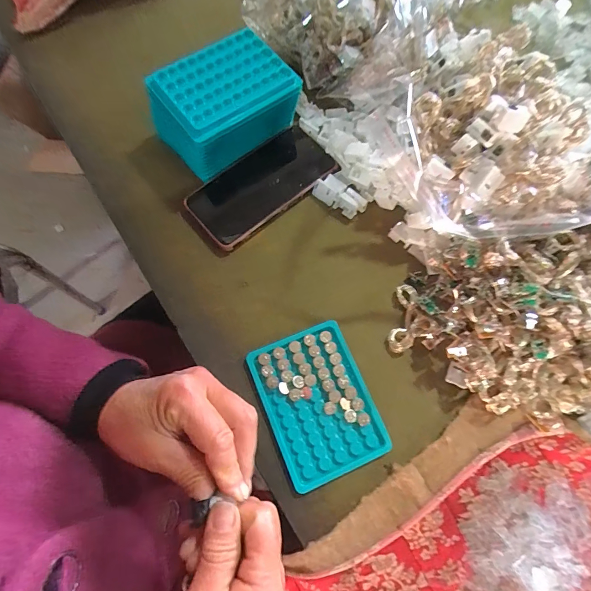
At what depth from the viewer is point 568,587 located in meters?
0.294

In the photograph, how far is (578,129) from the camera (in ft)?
1.036

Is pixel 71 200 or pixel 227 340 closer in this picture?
pixel 227 340

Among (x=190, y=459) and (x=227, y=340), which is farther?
(x=227, y=340)

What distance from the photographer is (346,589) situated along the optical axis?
29.0 centimetres

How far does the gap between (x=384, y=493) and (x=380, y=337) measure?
14.0cm

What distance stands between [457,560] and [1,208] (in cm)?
144.3

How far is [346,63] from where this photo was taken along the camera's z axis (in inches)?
15.83

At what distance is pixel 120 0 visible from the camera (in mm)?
523

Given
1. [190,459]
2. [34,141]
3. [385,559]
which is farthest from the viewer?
[34,141]

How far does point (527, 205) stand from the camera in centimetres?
35.3

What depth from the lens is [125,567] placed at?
0.882 feet

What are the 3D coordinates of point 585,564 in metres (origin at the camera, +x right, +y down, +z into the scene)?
(0.243, 0.225, 0.301)

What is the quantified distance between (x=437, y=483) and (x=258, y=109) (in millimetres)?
389

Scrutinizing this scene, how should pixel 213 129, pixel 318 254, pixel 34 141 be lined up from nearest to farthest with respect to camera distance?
pixel 213 129
pixel 318 254
pixel 34 141

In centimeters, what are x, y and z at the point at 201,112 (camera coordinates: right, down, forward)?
(-9.0, -17.6, 34.5)

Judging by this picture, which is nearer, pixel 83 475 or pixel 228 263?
pixel 83 475

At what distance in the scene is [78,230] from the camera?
1.128 metres

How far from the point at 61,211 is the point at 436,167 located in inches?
47.74

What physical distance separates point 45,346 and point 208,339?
0.437 ft

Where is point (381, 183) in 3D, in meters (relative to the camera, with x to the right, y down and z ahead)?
(0.091, -0.118, 0.379)

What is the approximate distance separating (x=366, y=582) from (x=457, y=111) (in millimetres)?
412

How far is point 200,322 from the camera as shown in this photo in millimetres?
358
